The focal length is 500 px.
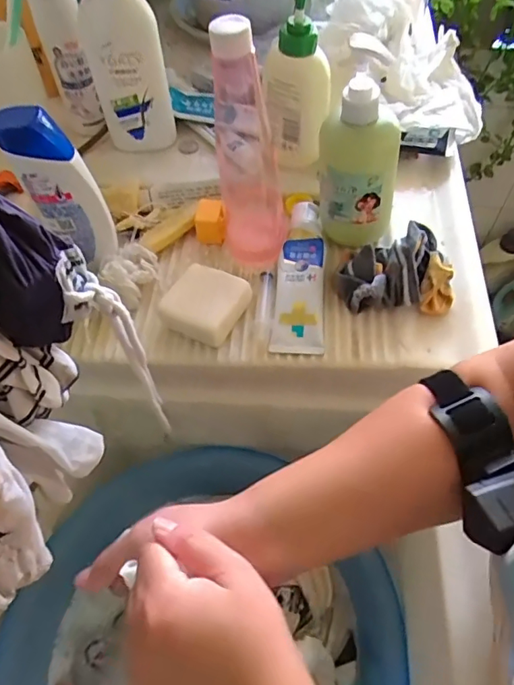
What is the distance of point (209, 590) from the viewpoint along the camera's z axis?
0.255 metres

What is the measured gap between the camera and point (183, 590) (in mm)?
252

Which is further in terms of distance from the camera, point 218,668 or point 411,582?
point 411,582

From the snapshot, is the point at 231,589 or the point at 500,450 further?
the point at 500,450

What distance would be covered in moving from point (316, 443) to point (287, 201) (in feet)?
0.879

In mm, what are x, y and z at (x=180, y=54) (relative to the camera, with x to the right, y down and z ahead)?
(-113, -424, 744)

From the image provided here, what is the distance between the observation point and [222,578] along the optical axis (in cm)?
26.1

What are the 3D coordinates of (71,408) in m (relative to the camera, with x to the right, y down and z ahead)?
(-0.184, 0.066, 0.503)

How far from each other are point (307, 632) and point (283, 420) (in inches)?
8.04

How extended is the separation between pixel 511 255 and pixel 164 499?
135.5 cm

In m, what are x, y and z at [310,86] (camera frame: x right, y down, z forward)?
(0.052, -0.249, 0.488)

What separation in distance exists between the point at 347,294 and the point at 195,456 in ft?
0.825

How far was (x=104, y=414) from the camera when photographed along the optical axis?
510mm

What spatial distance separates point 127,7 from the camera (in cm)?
46.8

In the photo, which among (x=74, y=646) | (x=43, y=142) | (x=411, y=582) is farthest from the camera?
(x=74, y=646)

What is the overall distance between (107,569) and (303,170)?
1.446 ft

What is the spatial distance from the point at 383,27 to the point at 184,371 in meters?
0.427

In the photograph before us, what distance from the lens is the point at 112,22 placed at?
47.7 centimetres

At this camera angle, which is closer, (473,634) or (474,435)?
(474,435)

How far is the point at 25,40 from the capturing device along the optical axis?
538mm

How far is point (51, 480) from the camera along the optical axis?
0.308 m

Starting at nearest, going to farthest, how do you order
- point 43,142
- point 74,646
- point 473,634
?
point 473,634
point 43,142
point 74,646

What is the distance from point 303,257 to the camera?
49.2 cm
